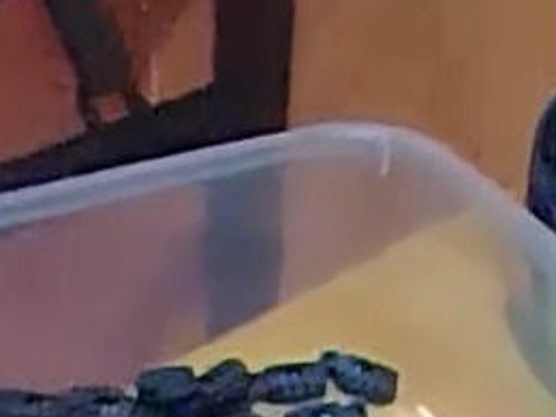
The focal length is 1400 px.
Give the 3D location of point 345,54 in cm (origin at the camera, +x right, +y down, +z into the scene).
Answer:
(3.5, -8.0, 74.0)

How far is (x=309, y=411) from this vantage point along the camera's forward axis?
0.464m

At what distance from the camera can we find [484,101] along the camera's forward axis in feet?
2.728

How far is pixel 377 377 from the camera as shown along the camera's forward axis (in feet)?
1.587

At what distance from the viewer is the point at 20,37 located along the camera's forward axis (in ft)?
2.360

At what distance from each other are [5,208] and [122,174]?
0.117ft

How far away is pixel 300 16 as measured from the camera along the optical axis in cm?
68.3

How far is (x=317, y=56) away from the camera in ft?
2.428

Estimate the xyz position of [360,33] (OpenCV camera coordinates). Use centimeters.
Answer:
(4.3, -9.0, 72.7)

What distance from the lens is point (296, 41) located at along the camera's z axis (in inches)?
28.62

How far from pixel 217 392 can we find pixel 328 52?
319 mm

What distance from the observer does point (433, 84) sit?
795 mm

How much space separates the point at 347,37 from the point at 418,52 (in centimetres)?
4.7

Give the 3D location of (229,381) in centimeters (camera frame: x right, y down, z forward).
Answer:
(-1.6, 5.8, 47.0)

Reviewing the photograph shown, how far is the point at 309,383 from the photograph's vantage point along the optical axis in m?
0.478
